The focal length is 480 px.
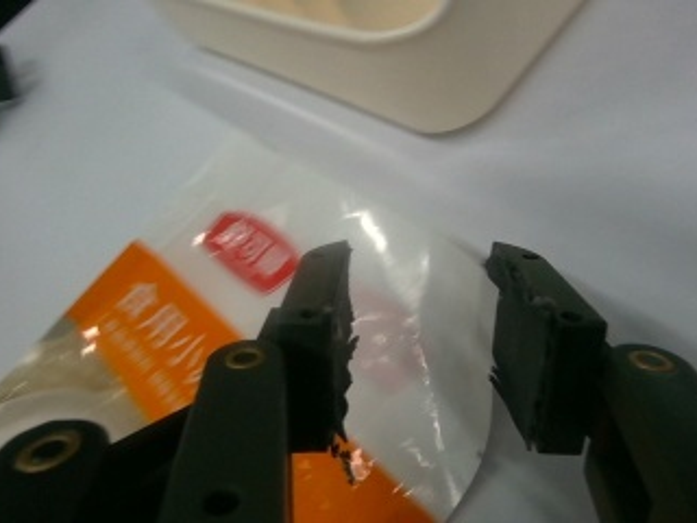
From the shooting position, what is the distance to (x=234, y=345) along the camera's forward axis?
0.075m

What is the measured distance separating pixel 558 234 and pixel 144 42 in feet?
1.007

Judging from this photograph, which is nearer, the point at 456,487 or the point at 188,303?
the point at 456,487

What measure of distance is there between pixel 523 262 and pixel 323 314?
0.042m

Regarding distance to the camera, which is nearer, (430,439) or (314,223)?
(430,439)

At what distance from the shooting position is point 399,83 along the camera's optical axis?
0.150 m

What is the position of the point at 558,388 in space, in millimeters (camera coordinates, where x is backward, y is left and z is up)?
(-72, -33, -20)

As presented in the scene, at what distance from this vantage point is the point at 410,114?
0.540 feet

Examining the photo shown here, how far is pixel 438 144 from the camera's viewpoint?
6.65 inches

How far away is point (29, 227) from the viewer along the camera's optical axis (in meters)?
0.267

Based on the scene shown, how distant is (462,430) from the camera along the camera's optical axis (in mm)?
119

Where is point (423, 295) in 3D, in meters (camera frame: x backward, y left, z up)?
(-0.140, -0.023, -0.010)

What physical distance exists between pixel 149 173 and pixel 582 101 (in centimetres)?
19.8

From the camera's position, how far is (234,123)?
23.0 cm

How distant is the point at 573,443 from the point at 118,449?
0.220 ft

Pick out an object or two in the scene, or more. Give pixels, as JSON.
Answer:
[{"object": "orange-and-clear packet", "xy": [173, 336]}]

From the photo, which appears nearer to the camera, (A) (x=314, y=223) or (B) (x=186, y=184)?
(A) (x=314, y=223)

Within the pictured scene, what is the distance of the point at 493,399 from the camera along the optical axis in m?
0.120
